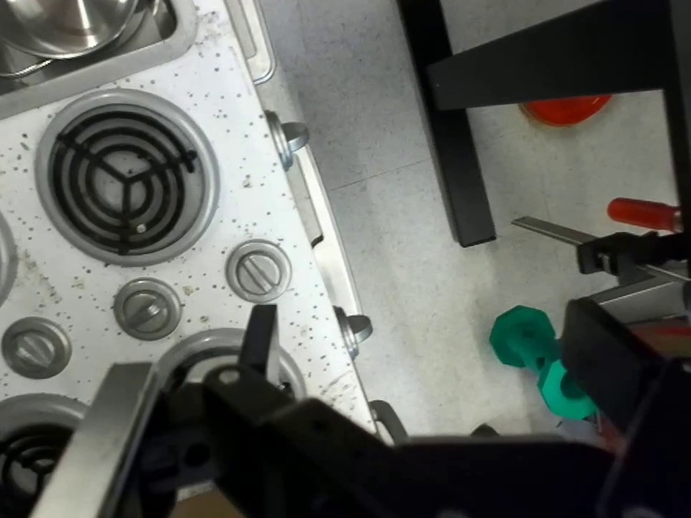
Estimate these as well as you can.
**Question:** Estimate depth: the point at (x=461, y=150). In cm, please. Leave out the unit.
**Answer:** 100.3

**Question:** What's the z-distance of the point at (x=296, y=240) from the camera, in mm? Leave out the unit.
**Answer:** 430

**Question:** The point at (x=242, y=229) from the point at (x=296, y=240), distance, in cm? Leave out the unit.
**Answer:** 4.5

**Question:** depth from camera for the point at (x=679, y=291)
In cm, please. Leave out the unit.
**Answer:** 32.9

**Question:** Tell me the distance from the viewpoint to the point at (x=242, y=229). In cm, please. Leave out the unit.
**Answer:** 42.3

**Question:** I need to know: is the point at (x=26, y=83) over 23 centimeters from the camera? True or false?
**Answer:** True.

